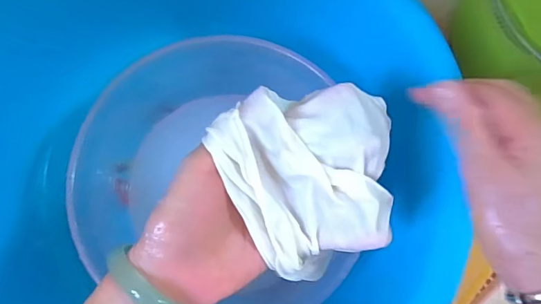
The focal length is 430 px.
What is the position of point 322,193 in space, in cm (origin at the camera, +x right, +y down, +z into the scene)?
(3.1, 2.4, 25.4)

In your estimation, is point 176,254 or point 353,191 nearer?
point 176,254

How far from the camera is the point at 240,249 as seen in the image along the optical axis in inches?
10.04

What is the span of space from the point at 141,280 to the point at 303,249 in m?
0.096

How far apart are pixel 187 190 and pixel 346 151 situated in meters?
0.094

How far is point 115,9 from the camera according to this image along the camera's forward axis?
491mm

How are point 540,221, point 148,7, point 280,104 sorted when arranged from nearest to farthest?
point 540,221 → point 280,104 → point 148,7

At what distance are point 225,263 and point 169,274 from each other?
0.107ft

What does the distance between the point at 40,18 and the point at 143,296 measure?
0.348 meters

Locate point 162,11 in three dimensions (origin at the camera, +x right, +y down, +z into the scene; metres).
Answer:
(-0.130, -0.169, 0.515)

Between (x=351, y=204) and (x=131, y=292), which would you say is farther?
(x=351, y=204)

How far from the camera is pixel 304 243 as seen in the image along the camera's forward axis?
26.4 cm

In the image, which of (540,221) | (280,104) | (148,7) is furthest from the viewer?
(148,7)

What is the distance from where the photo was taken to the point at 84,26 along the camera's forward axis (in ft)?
1.580

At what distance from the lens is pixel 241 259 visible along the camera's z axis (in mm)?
254

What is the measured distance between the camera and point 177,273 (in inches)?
9.23

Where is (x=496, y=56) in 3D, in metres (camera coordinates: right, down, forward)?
(0.245, -0.104, 0.465)

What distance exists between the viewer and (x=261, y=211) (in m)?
0.252

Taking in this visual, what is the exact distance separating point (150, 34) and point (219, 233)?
0.359 meters

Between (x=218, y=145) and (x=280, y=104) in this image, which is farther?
(x=280, y=104)

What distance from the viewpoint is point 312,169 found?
253 mm

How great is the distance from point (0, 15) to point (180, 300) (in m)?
0.343

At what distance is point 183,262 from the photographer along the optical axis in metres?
0.235
